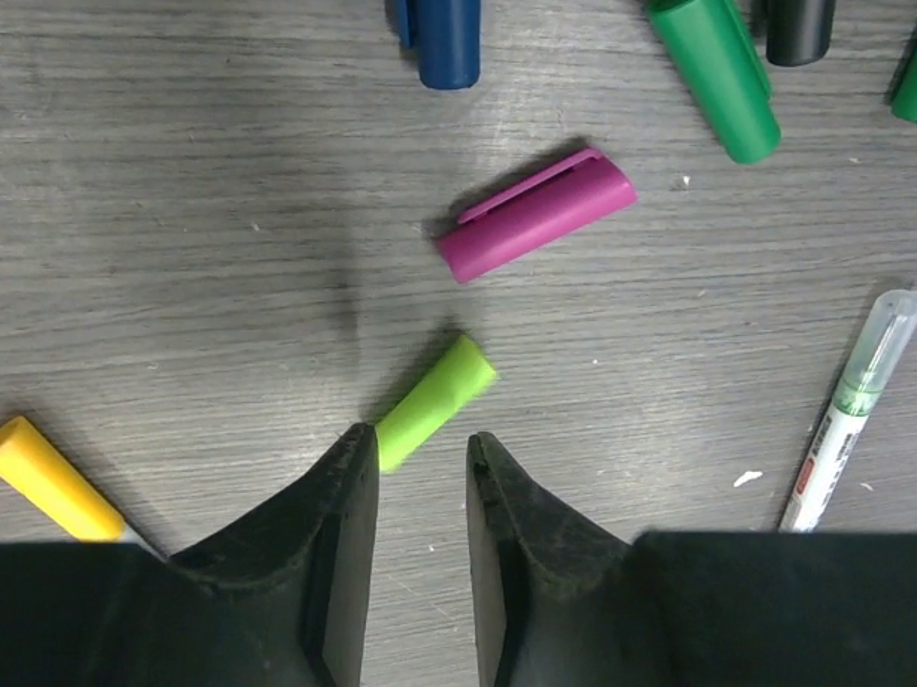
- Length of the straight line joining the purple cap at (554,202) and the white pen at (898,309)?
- 121 mm
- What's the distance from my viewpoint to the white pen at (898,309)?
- 182 mm
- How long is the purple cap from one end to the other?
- 39 mm
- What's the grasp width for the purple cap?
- 14 mm
